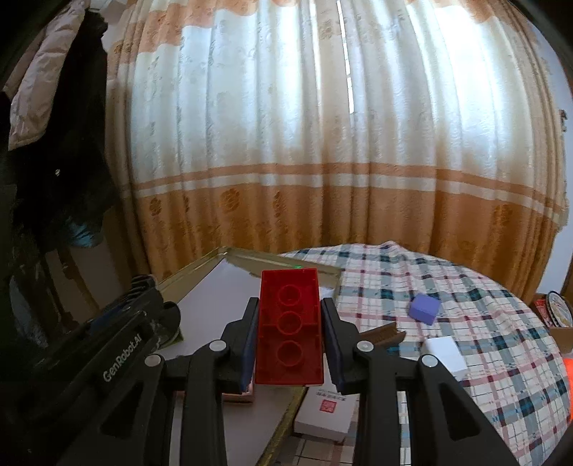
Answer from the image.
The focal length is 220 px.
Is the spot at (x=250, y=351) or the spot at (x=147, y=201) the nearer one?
The spot at (x=250, y=351) is closer to the camera.
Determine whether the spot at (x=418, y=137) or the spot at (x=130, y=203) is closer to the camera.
Should be the spot at (x=418, y=137).
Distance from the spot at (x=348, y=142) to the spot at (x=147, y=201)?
Just about 83.4 centimetres.
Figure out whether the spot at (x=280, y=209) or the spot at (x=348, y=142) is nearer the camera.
The spot at (x=348, y=142) is closer.
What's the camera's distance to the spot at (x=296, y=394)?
It's roughly 12.4 centimetres from the lens.
